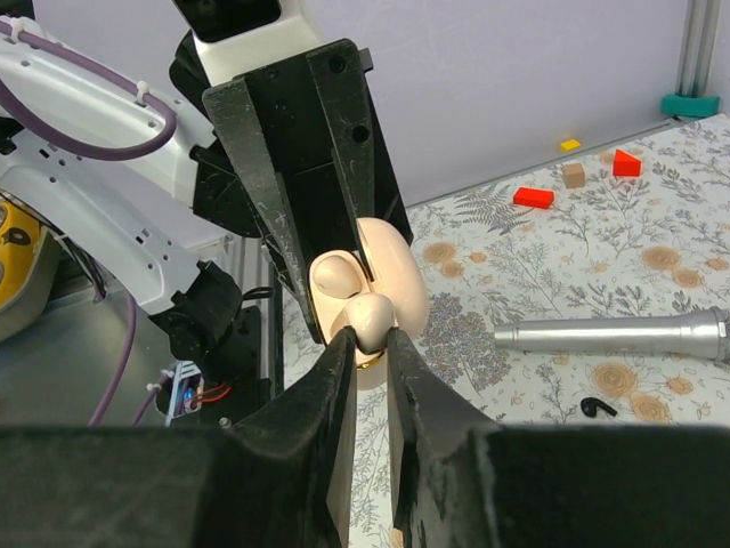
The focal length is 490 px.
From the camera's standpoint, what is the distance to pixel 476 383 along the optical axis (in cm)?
50.8

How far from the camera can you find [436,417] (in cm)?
8.0

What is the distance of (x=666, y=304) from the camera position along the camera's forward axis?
51.1 cm

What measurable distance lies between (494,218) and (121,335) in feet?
1.870

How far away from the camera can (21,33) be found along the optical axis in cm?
35.2

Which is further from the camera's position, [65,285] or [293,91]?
[65,285]

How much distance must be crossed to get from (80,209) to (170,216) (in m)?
0.390

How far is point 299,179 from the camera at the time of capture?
246 millimetres

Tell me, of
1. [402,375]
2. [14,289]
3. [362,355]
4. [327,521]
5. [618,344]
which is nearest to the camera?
[327,521]

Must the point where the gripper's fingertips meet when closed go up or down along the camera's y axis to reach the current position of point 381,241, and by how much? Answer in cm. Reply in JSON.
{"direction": "up", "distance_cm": 3.1}

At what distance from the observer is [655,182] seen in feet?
2.156

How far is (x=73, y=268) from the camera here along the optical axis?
91.9 cm

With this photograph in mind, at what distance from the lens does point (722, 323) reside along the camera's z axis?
1.396 ft

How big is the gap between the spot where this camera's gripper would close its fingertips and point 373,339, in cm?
0.3

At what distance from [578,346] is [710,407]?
0.119m

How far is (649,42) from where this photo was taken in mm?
745

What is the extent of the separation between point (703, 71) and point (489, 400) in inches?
25.86

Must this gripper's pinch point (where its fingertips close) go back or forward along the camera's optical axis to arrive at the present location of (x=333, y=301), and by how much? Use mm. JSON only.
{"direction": "forward", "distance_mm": 30}

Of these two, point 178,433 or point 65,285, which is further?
point 65,285

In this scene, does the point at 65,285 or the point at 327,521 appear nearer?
the point at 327,521

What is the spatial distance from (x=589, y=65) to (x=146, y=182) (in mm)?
713

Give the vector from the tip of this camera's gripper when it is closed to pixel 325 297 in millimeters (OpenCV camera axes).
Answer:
(-16, -11, 32)

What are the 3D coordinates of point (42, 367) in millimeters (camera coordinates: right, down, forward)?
(-474, 137, 727)

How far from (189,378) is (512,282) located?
42.0 cm

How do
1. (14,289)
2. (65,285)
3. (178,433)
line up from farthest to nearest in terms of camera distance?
(65,285) → (14,289) → (178,433)

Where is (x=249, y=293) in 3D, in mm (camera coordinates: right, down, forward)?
(-160, 28, 688)

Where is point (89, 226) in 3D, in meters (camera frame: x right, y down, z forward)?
(-0.249, -0.043, 0.449)
